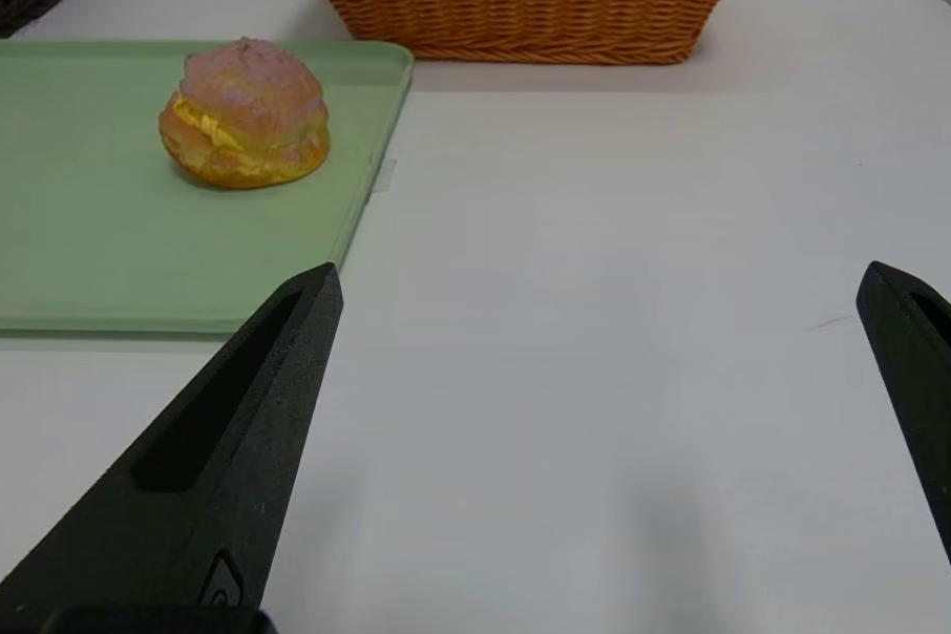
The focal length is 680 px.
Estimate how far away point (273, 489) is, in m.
0.09
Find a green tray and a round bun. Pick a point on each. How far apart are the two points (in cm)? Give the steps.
Green tray: at (41, 229), depth ≈ 31.4 cm
Round bun: at (246, 111), depth ≈ 31.4 cm
Gap in the image plane ≈ 11.0 cm
Depth gap = 31.4 - 31.4 = 0.0 cm
Straight-line distance = √(gap in the image plane² + depth gap²) = √(11.0² + 0.0²) = 11.0 cm
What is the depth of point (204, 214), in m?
0.32
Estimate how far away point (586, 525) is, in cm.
20.5
